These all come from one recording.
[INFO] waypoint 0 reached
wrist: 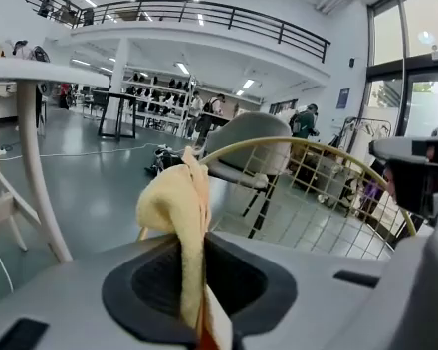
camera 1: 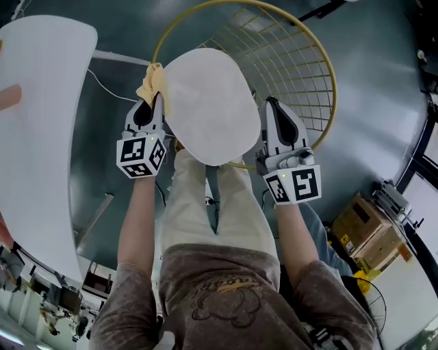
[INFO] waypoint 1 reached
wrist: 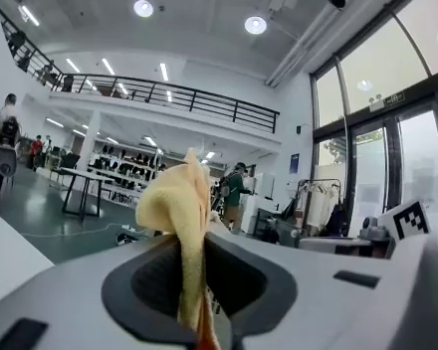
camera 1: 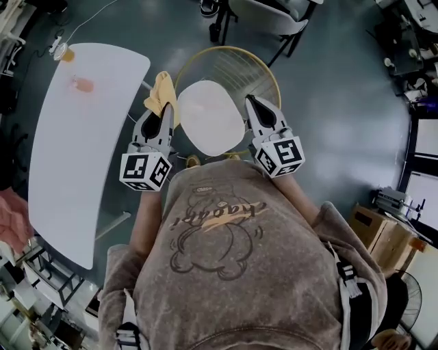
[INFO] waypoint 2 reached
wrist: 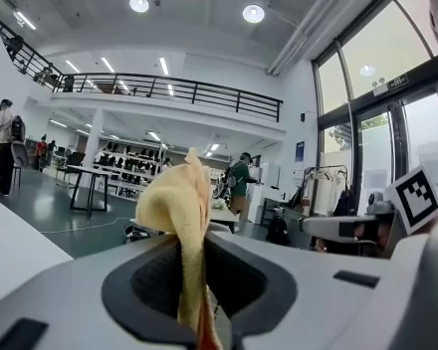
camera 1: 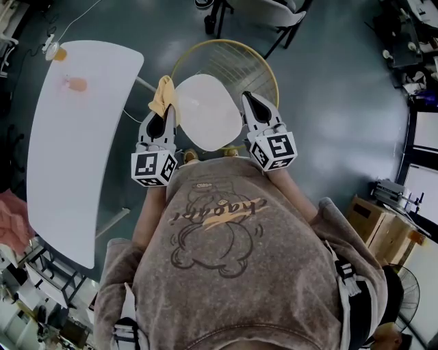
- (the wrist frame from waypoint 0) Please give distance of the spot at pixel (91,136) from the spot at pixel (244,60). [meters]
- 3.89 m
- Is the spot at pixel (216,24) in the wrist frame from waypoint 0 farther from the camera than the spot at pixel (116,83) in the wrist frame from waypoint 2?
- no
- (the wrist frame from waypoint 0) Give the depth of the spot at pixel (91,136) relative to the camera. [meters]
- 1.77 m
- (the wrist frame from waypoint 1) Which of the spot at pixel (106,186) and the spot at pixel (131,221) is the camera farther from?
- the spot at pixel (106,186)
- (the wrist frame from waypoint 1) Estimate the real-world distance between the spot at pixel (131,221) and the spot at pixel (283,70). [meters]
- 5.63 m
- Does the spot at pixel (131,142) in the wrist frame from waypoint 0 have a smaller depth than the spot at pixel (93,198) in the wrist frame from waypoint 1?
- yes
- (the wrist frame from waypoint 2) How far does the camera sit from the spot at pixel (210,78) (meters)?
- 4.00 m
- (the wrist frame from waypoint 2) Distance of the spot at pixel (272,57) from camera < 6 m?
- yes
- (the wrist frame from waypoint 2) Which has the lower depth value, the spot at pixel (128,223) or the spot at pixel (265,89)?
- the spot at pixel (128,223)
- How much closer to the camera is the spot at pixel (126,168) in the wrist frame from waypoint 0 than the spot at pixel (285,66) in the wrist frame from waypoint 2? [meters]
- 2.59 m
